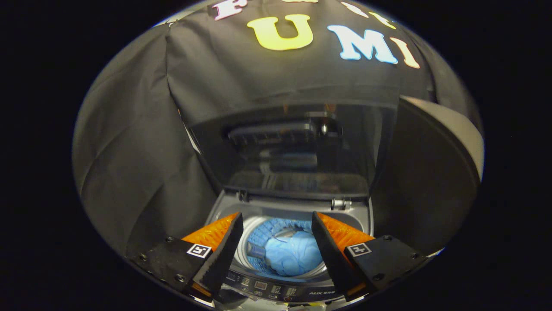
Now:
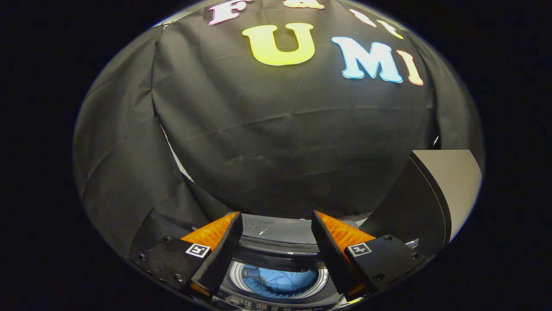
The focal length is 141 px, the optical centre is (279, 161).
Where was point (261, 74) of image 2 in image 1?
[267, 57]
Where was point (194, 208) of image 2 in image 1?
[202, 182]
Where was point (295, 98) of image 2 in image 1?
[298, 76]
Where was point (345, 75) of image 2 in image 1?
[343, 56]
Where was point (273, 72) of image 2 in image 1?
[277, 56]
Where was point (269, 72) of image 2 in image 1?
[274, 56]
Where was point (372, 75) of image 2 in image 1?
[368, 57]
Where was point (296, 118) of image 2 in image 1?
[300, 94]
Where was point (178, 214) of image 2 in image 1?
[187, 189]
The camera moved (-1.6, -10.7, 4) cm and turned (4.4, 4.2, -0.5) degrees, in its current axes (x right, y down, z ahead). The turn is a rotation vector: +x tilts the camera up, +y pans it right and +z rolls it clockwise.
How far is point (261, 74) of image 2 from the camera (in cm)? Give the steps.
Match in image 1: (267, 57)
Lens distortion: too large to triangulate
Depth ~ 49.5 cm
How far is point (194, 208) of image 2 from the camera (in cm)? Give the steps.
Match in image 1: (202, 182)
Lens distortion: too large to triangulate
Depth ~ 61.2 cm
